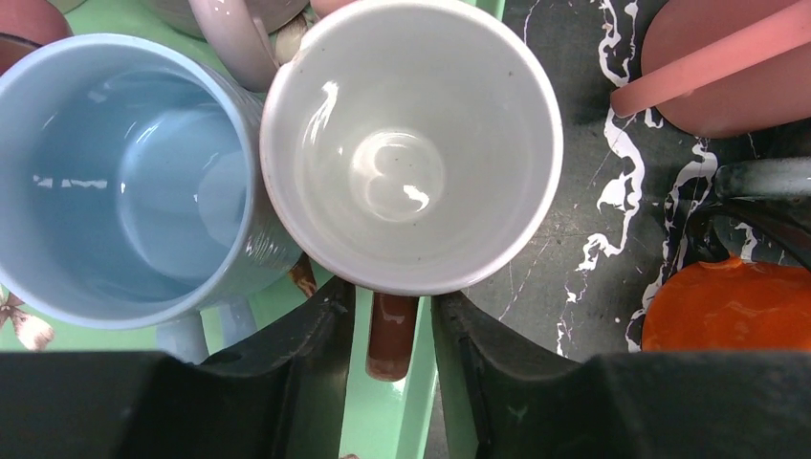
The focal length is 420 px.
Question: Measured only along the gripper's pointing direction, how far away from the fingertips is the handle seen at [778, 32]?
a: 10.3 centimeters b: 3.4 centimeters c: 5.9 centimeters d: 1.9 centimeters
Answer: c

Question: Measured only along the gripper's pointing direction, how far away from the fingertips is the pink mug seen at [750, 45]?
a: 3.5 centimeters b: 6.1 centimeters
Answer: b

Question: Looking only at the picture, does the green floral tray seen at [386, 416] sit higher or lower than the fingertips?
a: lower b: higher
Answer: a

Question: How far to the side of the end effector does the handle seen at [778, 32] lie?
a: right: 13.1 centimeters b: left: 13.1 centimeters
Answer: a

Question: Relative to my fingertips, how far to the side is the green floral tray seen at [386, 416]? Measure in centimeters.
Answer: left: 0.4 centimeters

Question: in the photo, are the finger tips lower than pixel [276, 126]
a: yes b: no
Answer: a

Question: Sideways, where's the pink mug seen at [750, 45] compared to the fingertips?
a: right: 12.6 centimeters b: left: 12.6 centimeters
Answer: a

